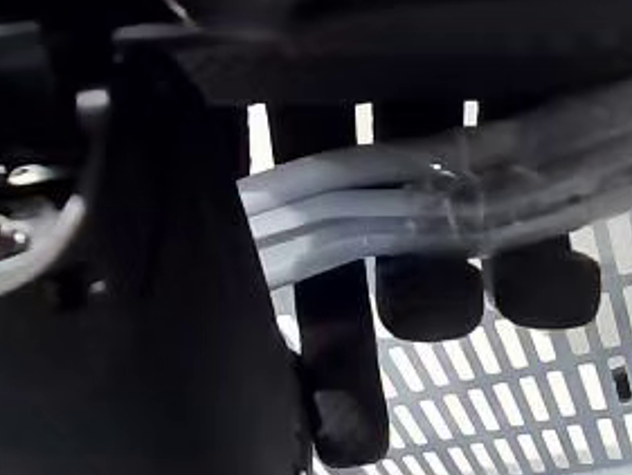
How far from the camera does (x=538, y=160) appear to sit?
3.31 inches

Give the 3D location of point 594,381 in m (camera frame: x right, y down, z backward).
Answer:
(0.144, 0.074, -0.342)

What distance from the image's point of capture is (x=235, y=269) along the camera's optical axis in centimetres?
6.8

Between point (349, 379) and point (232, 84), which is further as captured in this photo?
point (349, 379)

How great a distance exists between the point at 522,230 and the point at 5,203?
2.43 inches

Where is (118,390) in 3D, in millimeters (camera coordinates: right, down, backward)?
(-17, 13, -58)

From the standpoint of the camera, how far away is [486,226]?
0.292 feet

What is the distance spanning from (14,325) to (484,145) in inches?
2.32

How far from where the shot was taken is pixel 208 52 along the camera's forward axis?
62mm

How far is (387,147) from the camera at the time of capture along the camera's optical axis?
9.2cm

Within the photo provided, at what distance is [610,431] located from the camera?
1.193ft

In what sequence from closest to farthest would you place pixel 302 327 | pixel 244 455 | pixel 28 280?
pixel 28 280 → pixel 244 455 → pixel 302 327

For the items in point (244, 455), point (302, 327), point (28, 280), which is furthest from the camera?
point (302, 327)

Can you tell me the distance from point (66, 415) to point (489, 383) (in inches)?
12.76

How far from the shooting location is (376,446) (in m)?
0.119

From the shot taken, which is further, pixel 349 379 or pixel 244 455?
pixel 349 379

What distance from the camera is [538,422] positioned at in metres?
0.369

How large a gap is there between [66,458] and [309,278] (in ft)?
0.173

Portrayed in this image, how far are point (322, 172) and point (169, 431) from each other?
0.045m

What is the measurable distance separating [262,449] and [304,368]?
0.040 meters

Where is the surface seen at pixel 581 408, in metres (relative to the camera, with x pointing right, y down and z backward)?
(0.143, 0.092, -0.357)

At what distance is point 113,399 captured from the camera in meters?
0.058
